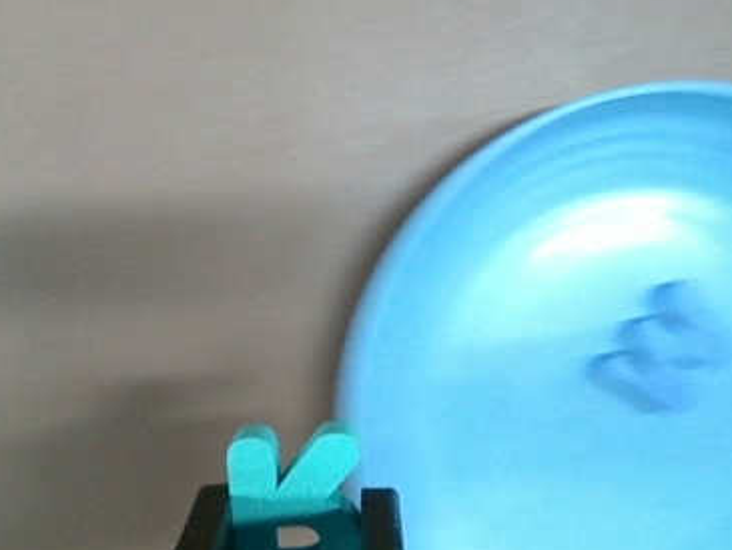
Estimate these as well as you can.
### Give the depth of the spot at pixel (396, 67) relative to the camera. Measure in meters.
From the lens, the spot at pixel (396, 67) is about 0.242 m away.

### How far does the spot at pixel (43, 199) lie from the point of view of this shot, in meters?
The spot at pixel (43, 199) lies at roughly 0.236 m from the camera.

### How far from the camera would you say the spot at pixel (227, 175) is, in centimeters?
Along the camera's viewing axis, the spot at pixel (227, 175) is 24.1 cm out.

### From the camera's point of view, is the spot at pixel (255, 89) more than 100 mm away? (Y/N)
Y

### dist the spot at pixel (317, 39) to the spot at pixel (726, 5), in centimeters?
Going straight from the spot at pixel (317, 39) to the spot at pixel (726, 5) covers 13.3 cm.

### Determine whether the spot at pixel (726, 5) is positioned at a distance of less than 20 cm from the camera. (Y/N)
N

